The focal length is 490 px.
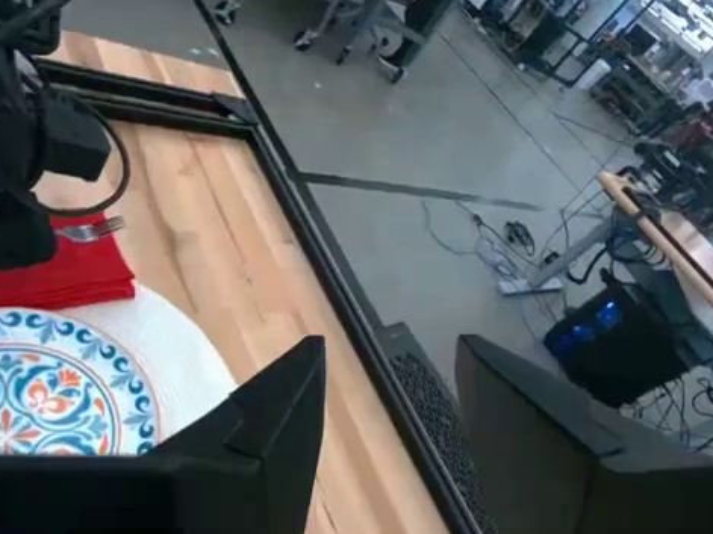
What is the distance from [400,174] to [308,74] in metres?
0.880

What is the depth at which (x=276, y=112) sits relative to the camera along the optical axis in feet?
8.227

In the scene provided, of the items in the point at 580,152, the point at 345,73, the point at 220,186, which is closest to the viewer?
the point at 220,186

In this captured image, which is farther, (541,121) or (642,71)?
(541,121)

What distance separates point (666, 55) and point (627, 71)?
0.311 meters

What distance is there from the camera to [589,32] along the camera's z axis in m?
4.520

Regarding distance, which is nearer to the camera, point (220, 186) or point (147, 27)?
point (220, 186)

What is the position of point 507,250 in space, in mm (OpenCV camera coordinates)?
(908, -100, 2984)

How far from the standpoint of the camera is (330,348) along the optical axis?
58.0 centimetres

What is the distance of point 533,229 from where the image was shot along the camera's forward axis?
3424 mm

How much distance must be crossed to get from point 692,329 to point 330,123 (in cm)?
202.5

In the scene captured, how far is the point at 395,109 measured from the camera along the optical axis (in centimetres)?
346.2

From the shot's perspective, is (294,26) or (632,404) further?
(294,26)

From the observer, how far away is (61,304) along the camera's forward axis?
0.422 metres

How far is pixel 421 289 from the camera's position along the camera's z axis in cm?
223.5

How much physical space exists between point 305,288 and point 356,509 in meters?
0.266

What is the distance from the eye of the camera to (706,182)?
2547 millimetres

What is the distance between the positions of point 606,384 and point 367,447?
2.214m

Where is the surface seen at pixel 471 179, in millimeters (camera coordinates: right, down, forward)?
(786, -603, 3398)

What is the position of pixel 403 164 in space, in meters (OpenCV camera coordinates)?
(0.278, -0.618, 2.965)

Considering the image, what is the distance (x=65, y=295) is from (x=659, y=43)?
4.978 meters

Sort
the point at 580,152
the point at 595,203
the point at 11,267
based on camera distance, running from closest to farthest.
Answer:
the point at 11,267 → the point at 595,203 → the point at 580,152

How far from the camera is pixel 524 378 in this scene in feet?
0.265
